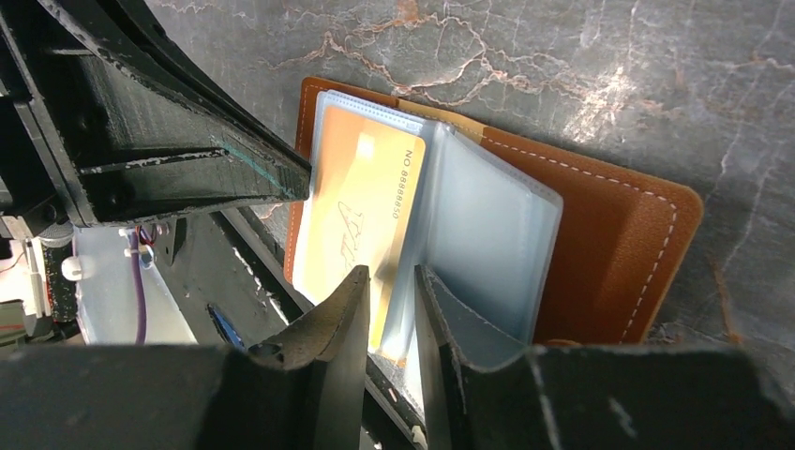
Is the golden-orange credit card located at [357, 208] less than 6 centimetres away from the gripper tips or not? Return a boolean.

True

Left or right of the claw is the leather cover located at [630, 220]?

right

Tell me how far into the scene the leather cover located at [630, 220] sits, measured from the camera. Measure in cm.

10.2

